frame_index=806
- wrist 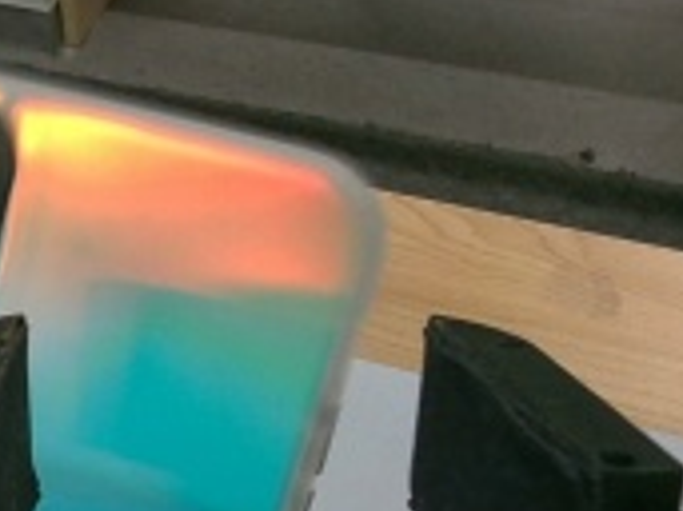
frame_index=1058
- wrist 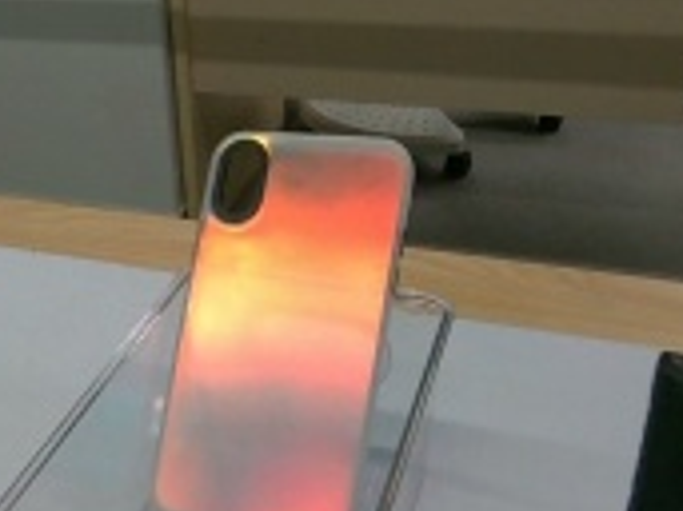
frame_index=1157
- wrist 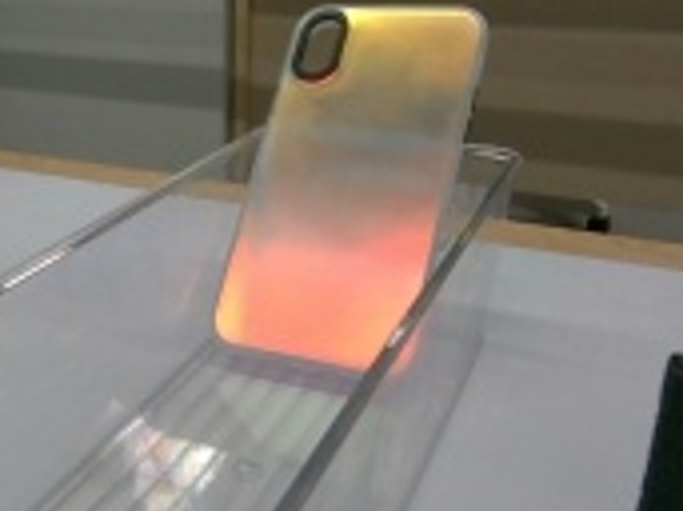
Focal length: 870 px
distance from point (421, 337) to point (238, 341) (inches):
4.8
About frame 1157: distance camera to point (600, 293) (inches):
15.8
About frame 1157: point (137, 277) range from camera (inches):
10.6
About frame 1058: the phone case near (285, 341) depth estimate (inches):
12.1
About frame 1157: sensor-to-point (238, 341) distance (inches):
12.3
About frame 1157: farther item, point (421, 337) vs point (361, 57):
point (361, 57)
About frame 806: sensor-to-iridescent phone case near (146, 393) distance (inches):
4.6
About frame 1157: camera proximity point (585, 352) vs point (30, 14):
point (585, 352)
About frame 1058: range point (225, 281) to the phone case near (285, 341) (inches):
1.2
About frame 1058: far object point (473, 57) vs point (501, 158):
point (501, 158)
